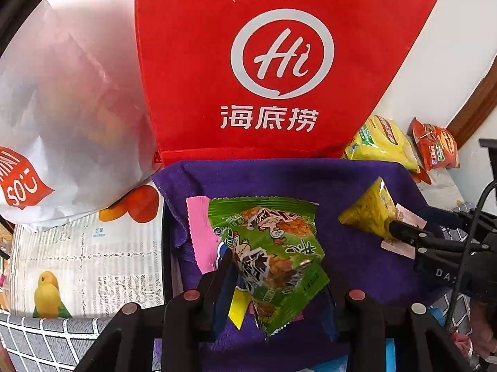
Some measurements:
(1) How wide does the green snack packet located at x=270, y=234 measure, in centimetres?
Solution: Looks like 4.0 cm.
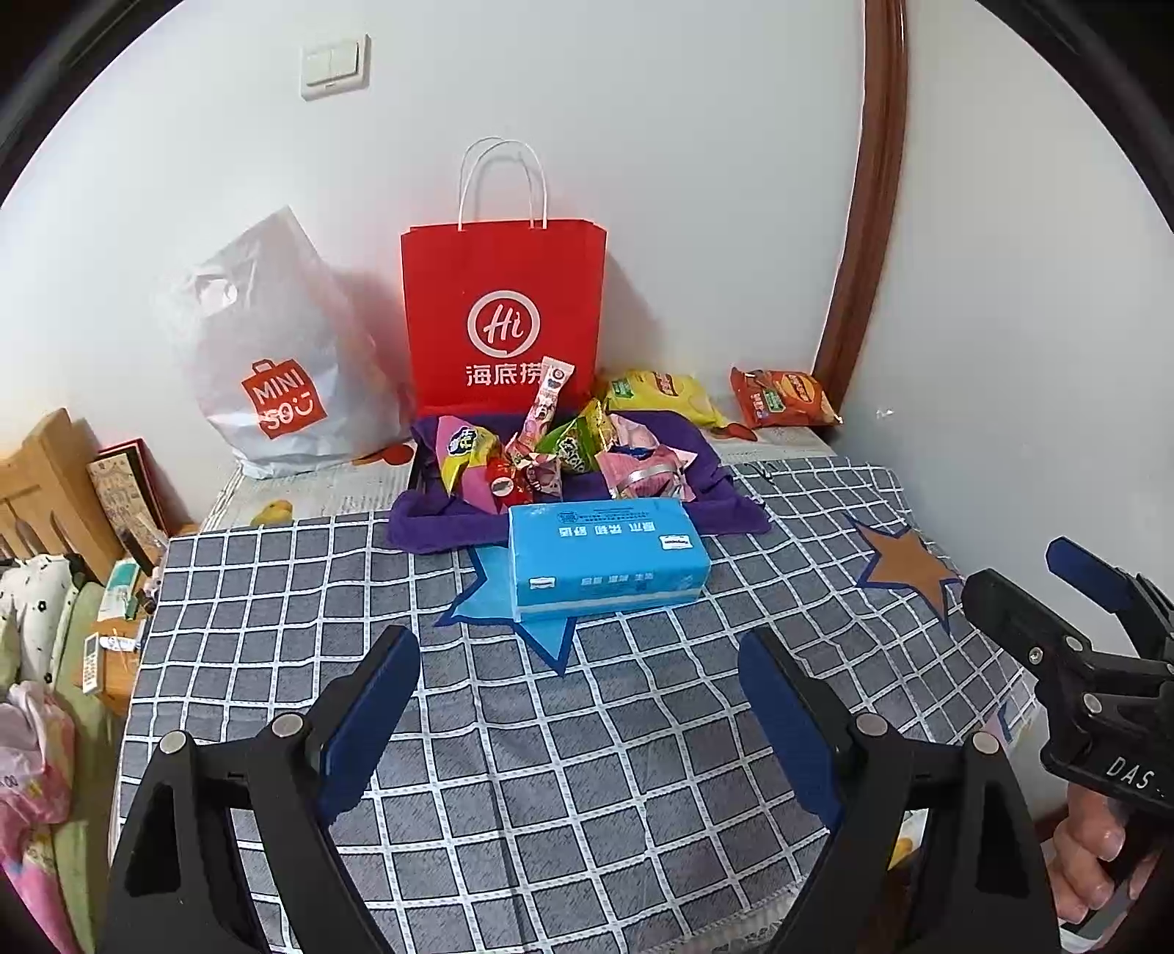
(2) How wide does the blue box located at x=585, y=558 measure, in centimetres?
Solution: Looks like 9.2 cm.
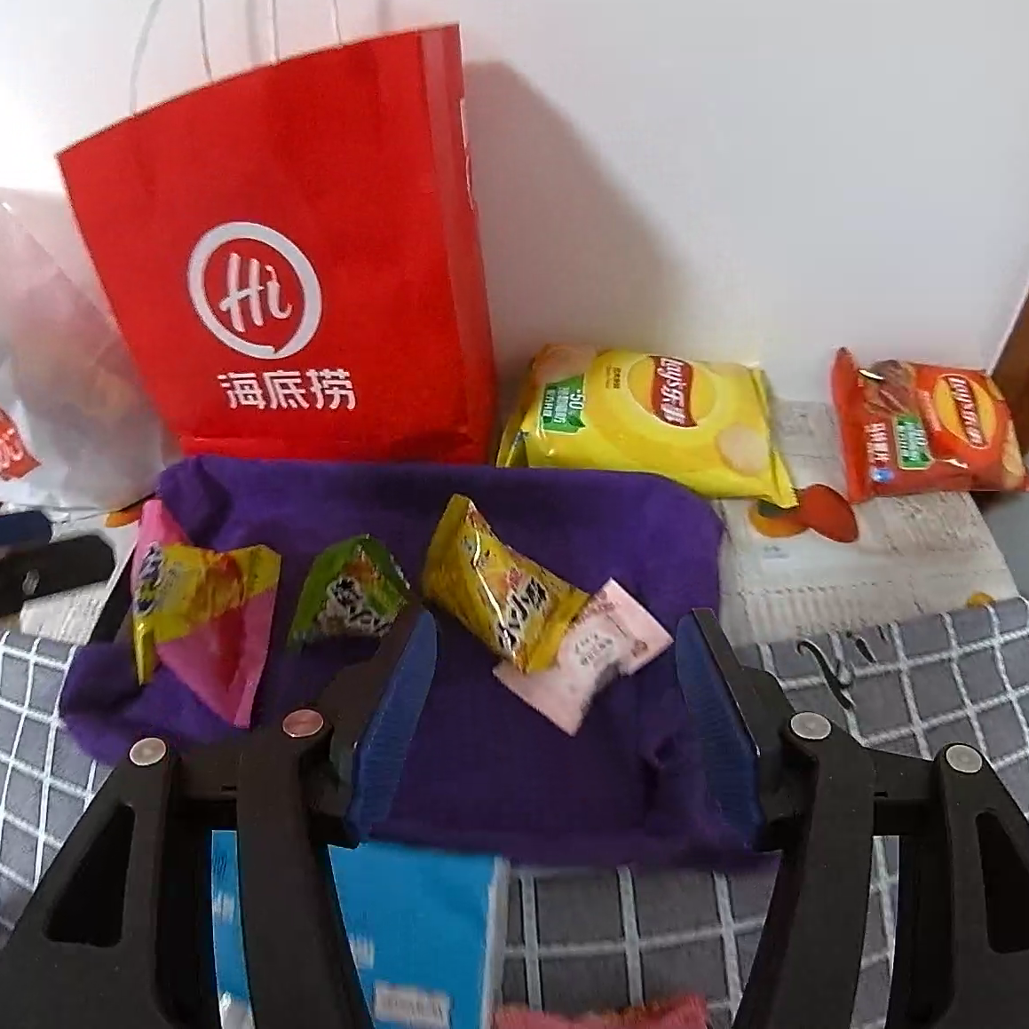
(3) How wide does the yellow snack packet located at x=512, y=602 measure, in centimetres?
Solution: Looks like 4.4 cm.
